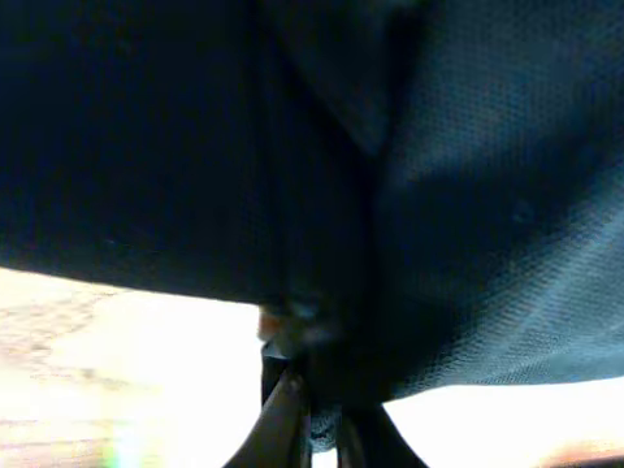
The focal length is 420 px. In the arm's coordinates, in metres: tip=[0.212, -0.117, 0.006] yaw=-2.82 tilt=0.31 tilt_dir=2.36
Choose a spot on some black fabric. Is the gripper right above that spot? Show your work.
Black fabric: pixel (516, 195)
Going straight down, the gripper lands at: (320, 383)
Offset right in the image ≈ 0.037 m
Offset up in the image ≈ 0.042 m
Image right, in the arm's axes = (cos(yaw), sin(yaw)) = (cos(-2.82), sin(-2.82)) = (-0.949, -0.316)
Image up, in the arm's axes = (-sin(yaw), cos(yaw)) = (0.316, -0.949)
Move = offset right × image right + offset up × image up = 0.037 × (-0.949, -0.316) + 0.042 × (0.316, -0.949) = (-0.022, -0.052) m
New position = tip + move = (0.212, -0.117) + (-0.022, -0.052) = (0.190, -0.169) m
Distance to move = √((-0.022)² + (-0.052)²) = 0.056 m
Lined up (within 0.02 m)? 0.056 ≥ 0.02, so no
